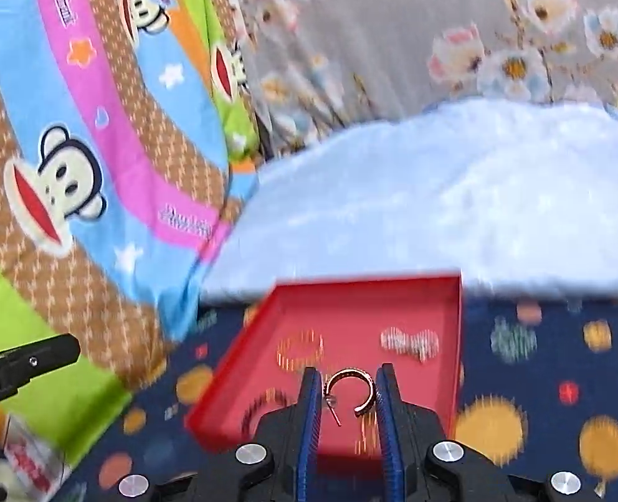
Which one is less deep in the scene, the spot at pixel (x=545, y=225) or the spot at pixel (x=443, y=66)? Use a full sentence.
Between the spot at pixel (x=545, y=225) and the spot at pixel (x=443, y=66), the lens is nearest to the spot at pixel (x=545, y=225).
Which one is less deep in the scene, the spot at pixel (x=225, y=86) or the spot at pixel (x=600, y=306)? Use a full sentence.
Between the spot at pixel (x=225, y=86) and the spot at pixel (x=600, y=306), the lens is nearest to the spot at pixel (x=600, y=306).
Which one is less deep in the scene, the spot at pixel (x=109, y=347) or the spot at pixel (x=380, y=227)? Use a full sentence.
Between the spot at pixel (x=109, y=347) and the spot at pixel (x=380, y=227), the lens is nearest to the spot at pixel (x=109, y=347).
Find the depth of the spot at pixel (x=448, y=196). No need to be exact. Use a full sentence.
The spot at pixel (x=448, y=196) is at a depth of 64 cm.
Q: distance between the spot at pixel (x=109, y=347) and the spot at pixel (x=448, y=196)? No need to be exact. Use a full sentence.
The vector from the spot at pixel (x=109, y=347) to the spot at pixel (x=448, y=196) has a length of 60 cm.
